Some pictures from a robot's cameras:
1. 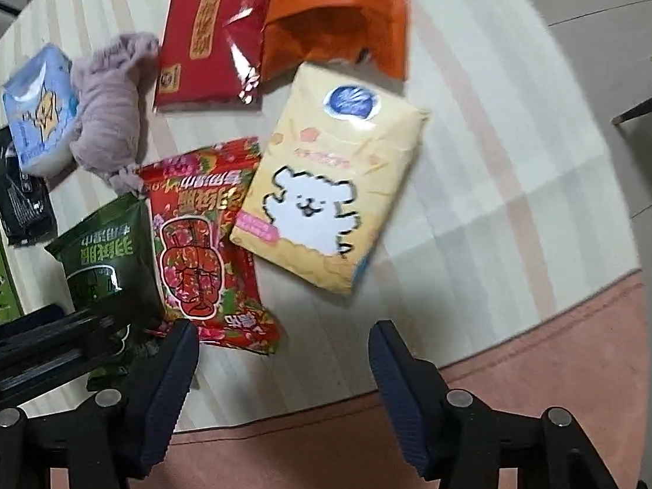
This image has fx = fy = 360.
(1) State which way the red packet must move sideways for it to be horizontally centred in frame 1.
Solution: Right
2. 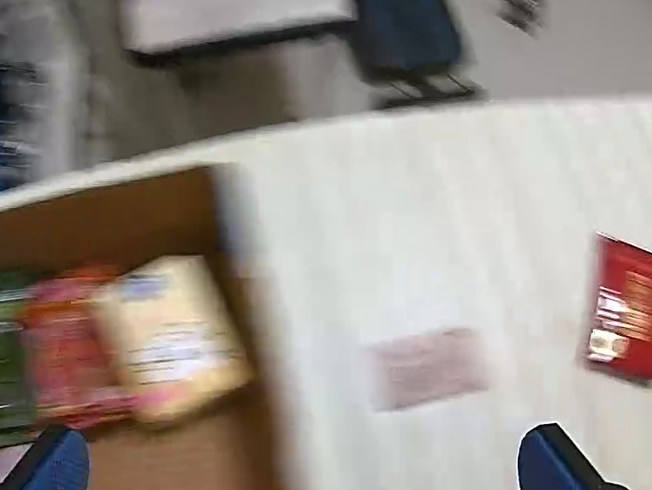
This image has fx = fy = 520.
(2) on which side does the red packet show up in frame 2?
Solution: Right
